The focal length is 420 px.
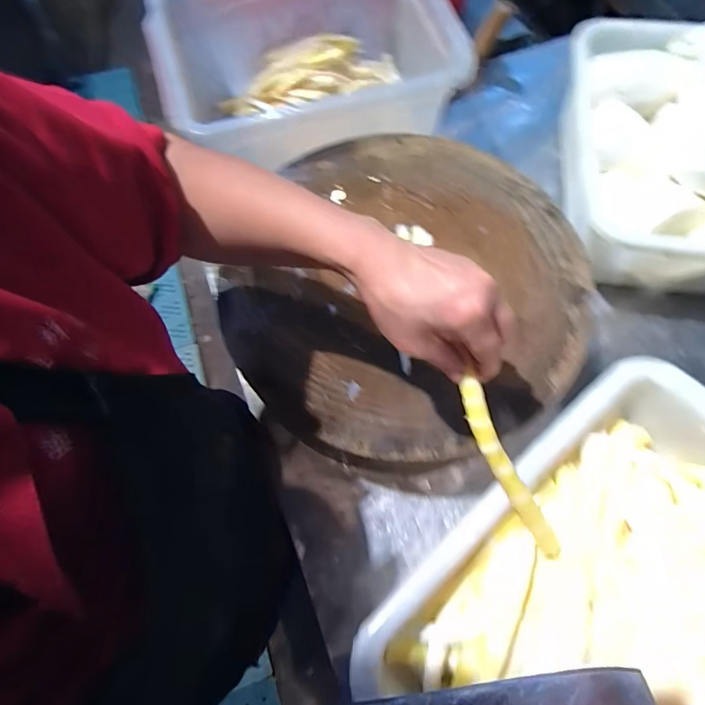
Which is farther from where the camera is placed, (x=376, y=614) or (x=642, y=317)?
(x=642, y=317)

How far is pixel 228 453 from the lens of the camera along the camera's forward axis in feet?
1.02

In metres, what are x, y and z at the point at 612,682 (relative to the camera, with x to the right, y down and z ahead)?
(0.137, 0.173, 0.218)

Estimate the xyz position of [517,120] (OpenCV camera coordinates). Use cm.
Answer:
(30.3, -42.7, 76.2)

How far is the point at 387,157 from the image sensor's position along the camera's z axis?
521 millimetres

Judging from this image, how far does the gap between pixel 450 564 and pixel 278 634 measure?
1.895 ft

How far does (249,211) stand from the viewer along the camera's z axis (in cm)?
29.0

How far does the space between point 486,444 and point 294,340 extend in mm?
217

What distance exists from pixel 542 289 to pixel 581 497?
214mm

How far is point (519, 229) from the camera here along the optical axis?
48.1 cm

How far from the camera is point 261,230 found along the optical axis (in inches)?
11.49

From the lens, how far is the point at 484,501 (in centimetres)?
36.5

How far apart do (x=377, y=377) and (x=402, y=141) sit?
323mm

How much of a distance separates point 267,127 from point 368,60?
0.31 meters

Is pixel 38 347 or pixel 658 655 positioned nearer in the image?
pixel 38 347

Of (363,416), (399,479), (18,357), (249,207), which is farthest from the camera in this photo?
(399,479)

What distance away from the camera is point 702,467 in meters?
0.41

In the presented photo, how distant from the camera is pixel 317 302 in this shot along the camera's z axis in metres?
0.45

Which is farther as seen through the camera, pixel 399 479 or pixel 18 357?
pixel 399 479

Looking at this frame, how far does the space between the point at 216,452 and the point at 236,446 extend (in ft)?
0.12

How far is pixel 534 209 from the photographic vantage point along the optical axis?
48.7cm

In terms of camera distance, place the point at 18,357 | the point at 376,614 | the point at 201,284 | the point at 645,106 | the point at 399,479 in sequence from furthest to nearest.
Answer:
1. the point at 201,284
2. the point at 645,106
3. the point at 399,479
4. the point at 376,614
5. the point at 18,357

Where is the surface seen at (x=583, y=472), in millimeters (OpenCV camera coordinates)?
(222, 115, 399)
